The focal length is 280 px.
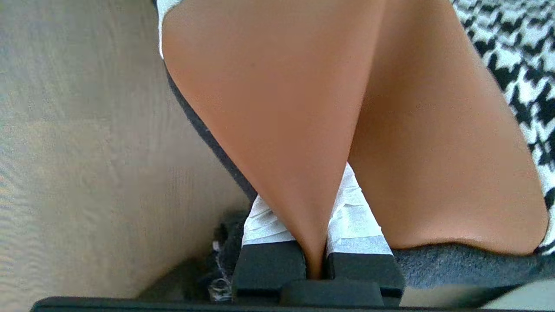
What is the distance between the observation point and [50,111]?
0.422 meters

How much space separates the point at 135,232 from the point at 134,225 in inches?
0.68

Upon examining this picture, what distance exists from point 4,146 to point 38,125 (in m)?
0.053

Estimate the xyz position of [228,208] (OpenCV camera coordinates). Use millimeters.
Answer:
(-111, 110, 626)

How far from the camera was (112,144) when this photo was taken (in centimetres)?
47.7

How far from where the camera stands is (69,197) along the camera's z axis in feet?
1.550

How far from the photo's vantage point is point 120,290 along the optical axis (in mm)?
572

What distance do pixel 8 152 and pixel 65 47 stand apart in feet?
0.584

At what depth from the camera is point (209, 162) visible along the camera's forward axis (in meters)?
0.569

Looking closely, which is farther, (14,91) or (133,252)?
(133,252)

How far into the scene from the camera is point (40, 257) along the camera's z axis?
1.586 ft

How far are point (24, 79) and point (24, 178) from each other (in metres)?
0.153

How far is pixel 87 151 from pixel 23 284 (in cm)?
26.7

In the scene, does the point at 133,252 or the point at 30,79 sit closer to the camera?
the point at 30,79

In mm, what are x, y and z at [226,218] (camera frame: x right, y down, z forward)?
(-117, 133, 631)

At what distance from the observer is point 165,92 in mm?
487

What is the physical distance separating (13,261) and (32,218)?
0.083m

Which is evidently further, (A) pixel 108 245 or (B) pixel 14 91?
(A) pixel 108 245

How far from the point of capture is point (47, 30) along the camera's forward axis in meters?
0.390

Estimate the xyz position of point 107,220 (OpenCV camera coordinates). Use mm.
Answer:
(-316, 113, 515)

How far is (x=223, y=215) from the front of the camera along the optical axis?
626mm
